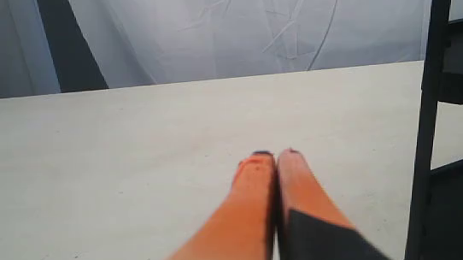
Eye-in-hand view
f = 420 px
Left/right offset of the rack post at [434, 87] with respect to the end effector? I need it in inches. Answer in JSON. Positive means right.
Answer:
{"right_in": 3.9}
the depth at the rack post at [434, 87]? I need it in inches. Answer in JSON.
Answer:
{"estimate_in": 10.4}
